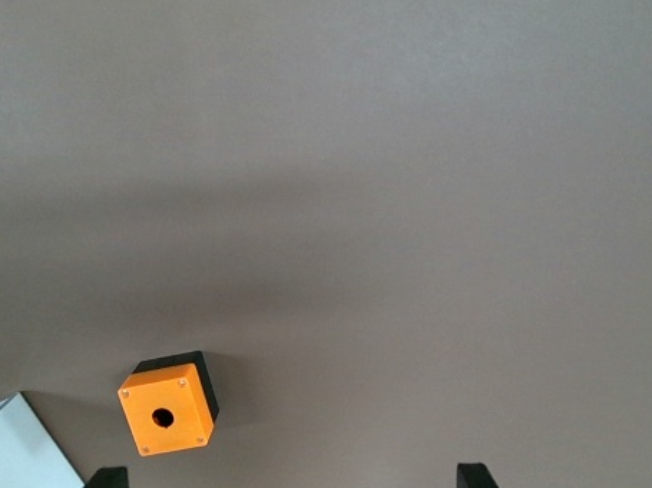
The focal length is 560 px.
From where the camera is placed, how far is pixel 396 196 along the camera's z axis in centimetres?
54.3

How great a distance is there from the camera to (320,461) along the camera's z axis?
24.22 inches

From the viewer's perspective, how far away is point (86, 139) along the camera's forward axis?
0.54 m

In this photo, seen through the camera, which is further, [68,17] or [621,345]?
[621,345]

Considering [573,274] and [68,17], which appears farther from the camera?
[573,274]

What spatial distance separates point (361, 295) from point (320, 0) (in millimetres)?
280

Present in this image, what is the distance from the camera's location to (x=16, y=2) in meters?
0.51

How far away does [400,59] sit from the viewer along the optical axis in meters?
0.51

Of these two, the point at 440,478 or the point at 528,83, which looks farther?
the point at 440,478

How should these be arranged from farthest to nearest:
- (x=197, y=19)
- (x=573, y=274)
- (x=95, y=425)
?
1. (x=95, y=425)
2. (x=573, y=274)
3. (x=197, y=19)

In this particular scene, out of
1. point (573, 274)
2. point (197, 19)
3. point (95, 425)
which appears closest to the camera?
point (197, 19)

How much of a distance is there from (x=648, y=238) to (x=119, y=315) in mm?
543

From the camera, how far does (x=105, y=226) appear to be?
1.831 feet

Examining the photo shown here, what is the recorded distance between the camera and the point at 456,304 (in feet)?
1.86

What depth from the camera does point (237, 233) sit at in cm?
55.6

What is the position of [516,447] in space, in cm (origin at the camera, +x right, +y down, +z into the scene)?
(21.3, 22.7, 60.4)

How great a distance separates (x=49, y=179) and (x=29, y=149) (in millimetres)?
33

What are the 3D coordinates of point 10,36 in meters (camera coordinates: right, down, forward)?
(-0.290, -0.191, 0.518)

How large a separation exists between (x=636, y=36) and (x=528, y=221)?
0.618 ft

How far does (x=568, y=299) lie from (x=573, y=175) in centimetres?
12.7

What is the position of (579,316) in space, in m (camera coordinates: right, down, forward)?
(0.262, 0.076, 0.566)

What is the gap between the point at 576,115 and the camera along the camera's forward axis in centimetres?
52.0

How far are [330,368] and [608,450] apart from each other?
12.84 inches
